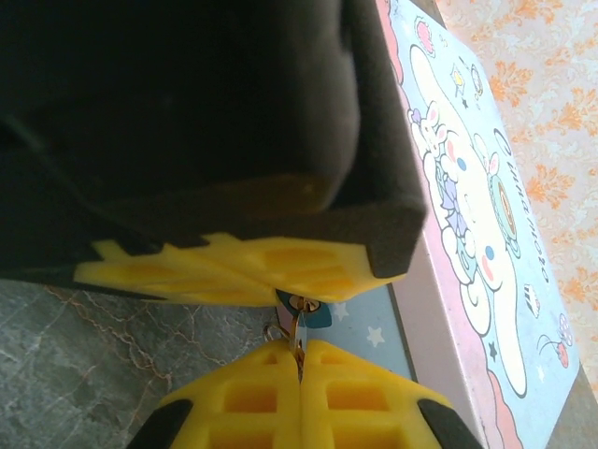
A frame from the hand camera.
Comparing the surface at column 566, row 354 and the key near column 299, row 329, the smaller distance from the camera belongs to the key near column 299, row 329.
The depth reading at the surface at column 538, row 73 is seventeen inches.
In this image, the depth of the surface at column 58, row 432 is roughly four inches.
